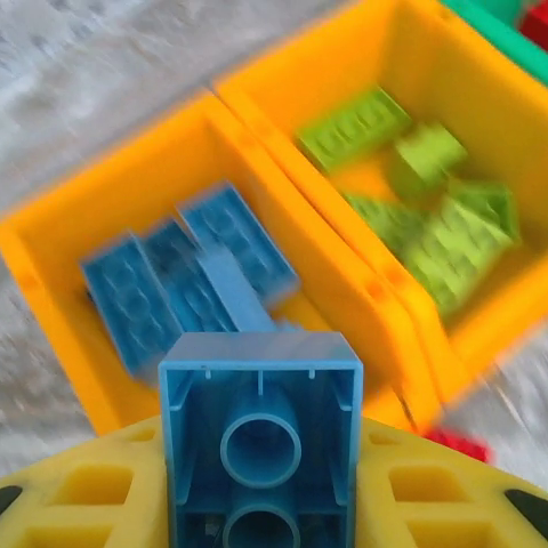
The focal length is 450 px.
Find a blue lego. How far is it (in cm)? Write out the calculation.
Pixel: (260, 408)
Opposite edges: (163, 439), (359, 439)
Size in pixels = 359 - 163 = 196 px
True size ~ 3.0 cm
Distance from the camera = focal length * true size / size in pixels = 450 * 3.0 / 196 = 6.9 cm
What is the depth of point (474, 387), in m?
0.234
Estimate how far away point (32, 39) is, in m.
0.334
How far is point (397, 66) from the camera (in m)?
0.258
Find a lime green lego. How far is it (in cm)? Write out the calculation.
Pixel: (364, 125)
Opposite edges: (342, 107), (364, 150)
Size in pixels = sqrt((364 - 342)**2 + (150 - 107)**2) = 48 px
True size ~ 2.9 cm
Distance from the camera = focal length * true size / size in pixels = 450 * 2.9 / 48 = 27.2 cm
